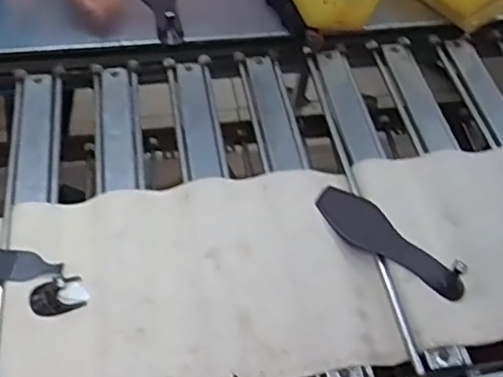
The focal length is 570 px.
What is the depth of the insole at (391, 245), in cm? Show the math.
Edges: (319, 195), (463, 294)
Actual size ≈ 25.2 cm
Apparent size = sqrt((463 - 319)^2 + (294 - 195)^2) = 175 px
Depth = focal length * actual size / apparent size = 570 * 25.2 / 175 = 82.1 cm
